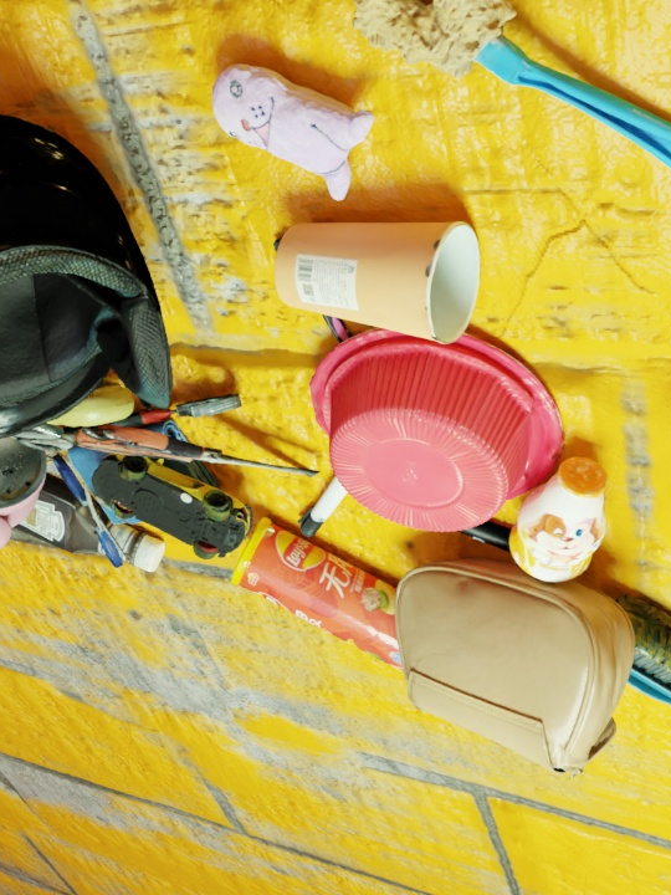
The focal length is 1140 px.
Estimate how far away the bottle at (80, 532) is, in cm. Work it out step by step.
Edge pixels: (36, 502), (155, 572)
Real size: about 15.0 cm
Size in the image = sqrt((155 - 36)^2 + (572 - 502)^2) = 138 px
Depth = focal length * real size / size in the image = 1140 * 15.0 / 138 = 123.9 cm
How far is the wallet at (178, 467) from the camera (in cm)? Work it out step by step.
Edge pixels: (70, 452), (217, 484)
Real size: about 14.6 cm
Size in the image = sqrt((217 - 70)^2 + (484 - 452)^2) = 150 px
Depth = focal length * real size / size in the image = 1140 * 14.6 / 150 = 111.0 cm
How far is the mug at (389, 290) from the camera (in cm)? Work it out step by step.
Edge pixels: (274, 279), (479, 279)
Real size: about 13.8 cm
Size in the image = 479 - 274 = 205 px
Depth = focal length * real size / size in the image = 1140 * 13.8 / 205 = 76.7 cm
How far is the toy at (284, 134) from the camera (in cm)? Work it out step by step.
Edge pixels: (216, 79), (362, 142)
Real size: about 10.2 cm
Size in the image = sqrt((362 - 216)^2 + (142 - 79)^2) = 159 px
Depth = focal length * real size / size in the image = 1140 * 10.2 / 159 = 73.1 cm
